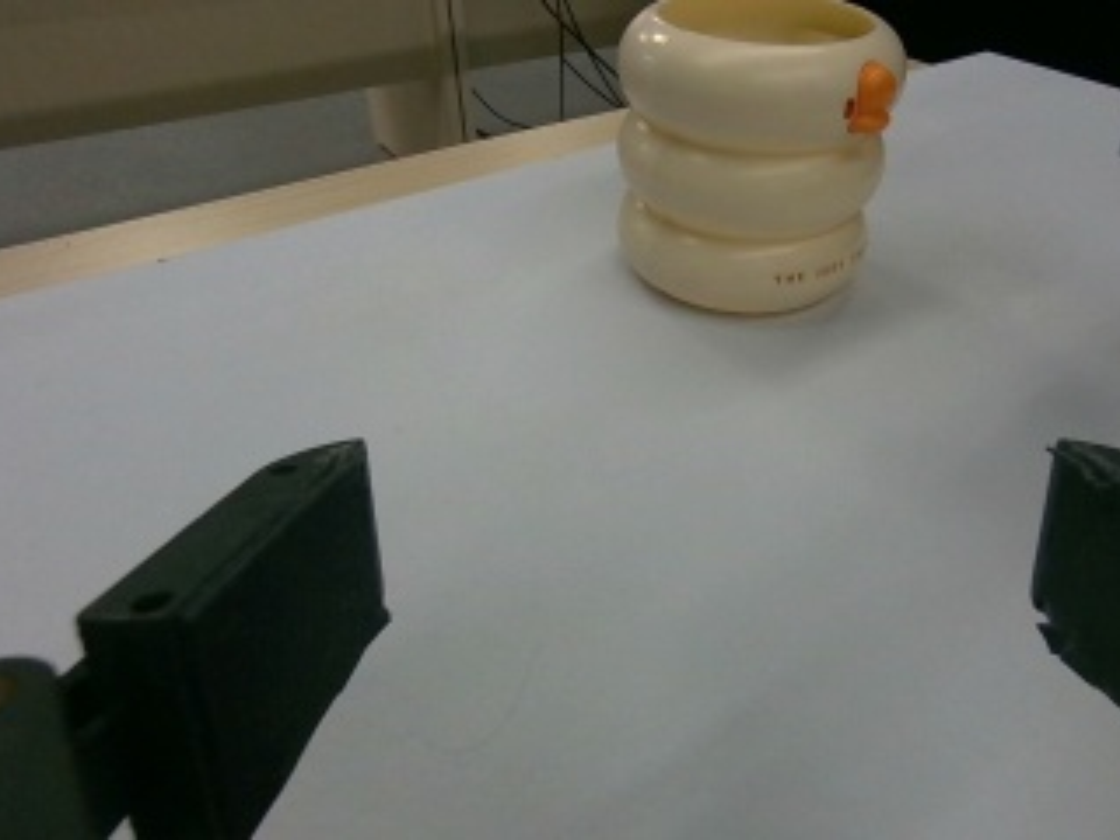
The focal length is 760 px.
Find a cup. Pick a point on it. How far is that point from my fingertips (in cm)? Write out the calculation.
Where the fingertips would meet: pixel (711, 470), depth ≈ 11.4 cm
Cup: pixel (757, 159), depth ≈ 26.6 cm
Ahead = object depth - fingertip depth = 26.6 - 11.4 = 15.2 cm
Right of the fingertips ≈ 2.9 cm
Down from the fingertips ≈ -9.9 cm
Total distance = √(ahead² + right² + down²) = √(15.2² + 2.9² + (-9.9)²) = 18.4 cm
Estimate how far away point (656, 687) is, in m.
0.185
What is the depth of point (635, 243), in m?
0.310
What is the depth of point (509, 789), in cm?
16.5
